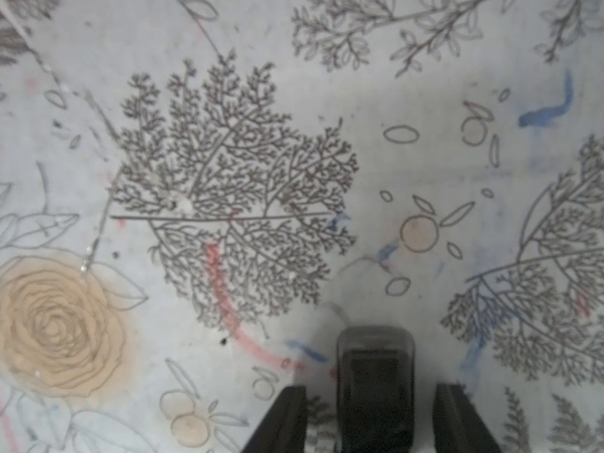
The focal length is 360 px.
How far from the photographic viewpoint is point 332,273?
0.092 meters

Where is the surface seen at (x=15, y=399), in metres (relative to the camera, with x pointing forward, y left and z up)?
(0.121, 0.077, -0.044)

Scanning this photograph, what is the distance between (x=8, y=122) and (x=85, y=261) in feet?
0.114

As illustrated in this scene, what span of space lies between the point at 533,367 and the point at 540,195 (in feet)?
0.139

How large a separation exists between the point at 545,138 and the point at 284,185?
0.202 ft

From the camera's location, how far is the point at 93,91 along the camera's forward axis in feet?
0.304

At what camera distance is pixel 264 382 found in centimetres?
10.4

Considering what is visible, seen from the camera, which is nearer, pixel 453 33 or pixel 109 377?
pixel 453 33

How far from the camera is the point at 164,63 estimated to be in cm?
8.8

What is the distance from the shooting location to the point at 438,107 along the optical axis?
0.252 ft

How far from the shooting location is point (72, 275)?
10.7 cm

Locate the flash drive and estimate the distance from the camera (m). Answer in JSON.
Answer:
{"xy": [375, 414], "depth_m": 0.089}

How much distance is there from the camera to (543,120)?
0.237 feet

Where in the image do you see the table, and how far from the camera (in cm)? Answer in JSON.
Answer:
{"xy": [586, 42], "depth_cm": 6.6}

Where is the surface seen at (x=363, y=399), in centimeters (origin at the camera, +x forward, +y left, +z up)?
(8.9, -1.5, -3.8)

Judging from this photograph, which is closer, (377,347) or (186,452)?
(377,347)

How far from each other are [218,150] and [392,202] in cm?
4.3

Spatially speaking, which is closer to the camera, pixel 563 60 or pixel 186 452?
pixel 563 60

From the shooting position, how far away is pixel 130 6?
86mm
